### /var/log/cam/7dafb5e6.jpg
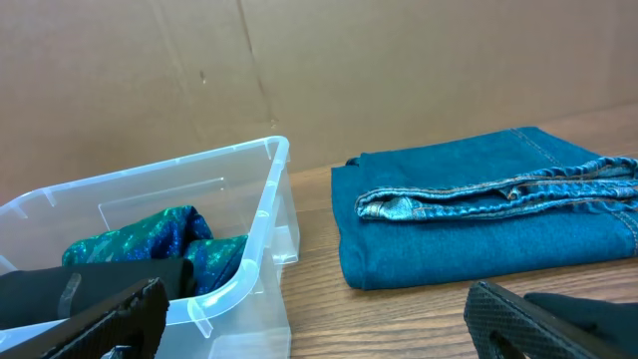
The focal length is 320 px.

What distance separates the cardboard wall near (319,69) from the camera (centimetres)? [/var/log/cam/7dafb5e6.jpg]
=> 57.1 centimeters.
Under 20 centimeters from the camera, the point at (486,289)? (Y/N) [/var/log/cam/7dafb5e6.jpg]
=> Y.
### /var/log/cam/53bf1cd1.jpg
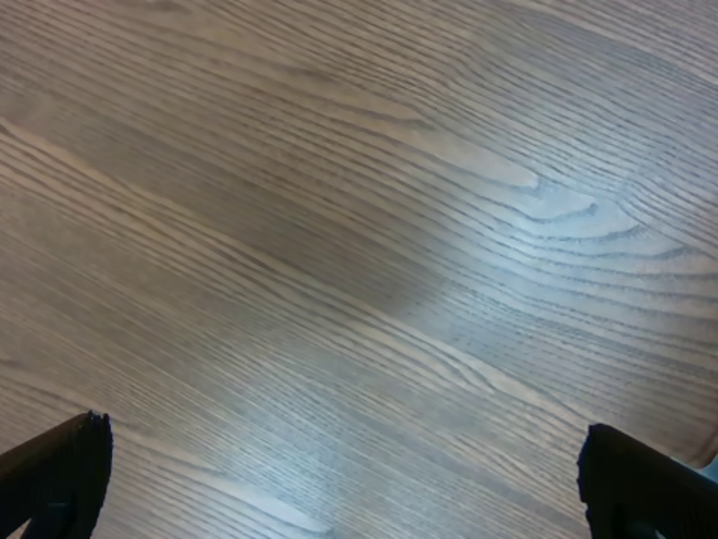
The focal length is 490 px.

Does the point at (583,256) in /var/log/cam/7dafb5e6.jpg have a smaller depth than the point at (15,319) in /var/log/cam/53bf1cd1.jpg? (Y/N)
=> Y.
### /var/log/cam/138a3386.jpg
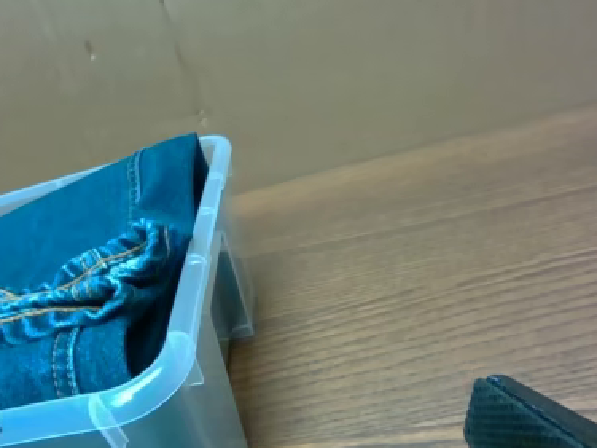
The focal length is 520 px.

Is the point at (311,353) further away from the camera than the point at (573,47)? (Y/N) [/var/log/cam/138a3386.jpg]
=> N.
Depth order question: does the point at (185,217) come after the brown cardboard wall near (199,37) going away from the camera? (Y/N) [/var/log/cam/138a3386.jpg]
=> N.
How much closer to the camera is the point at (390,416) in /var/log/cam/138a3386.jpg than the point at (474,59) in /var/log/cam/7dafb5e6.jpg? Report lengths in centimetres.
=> 24.6 centimeters.
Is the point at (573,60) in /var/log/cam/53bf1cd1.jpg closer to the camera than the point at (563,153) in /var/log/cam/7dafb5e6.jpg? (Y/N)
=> Y.
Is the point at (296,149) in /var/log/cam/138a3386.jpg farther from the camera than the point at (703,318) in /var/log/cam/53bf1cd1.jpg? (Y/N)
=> Y.
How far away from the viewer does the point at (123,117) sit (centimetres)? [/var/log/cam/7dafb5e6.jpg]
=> 61.0 centimeters.
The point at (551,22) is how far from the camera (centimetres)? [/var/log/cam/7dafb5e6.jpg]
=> 53.4 centimeters.
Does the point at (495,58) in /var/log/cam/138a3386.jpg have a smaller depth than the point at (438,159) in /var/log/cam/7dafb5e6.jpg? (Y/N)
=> N.
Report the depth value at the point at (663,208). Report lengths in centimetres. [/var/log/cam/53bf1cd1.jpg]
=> 30.5 centimeters.
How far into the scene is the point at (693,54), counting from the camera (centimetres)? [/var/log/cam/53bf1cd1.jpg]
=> 29.3 centimeters.
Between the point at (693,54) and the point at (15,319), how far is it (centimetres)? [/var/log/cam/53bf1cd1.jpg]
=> 48.9 centimeters.
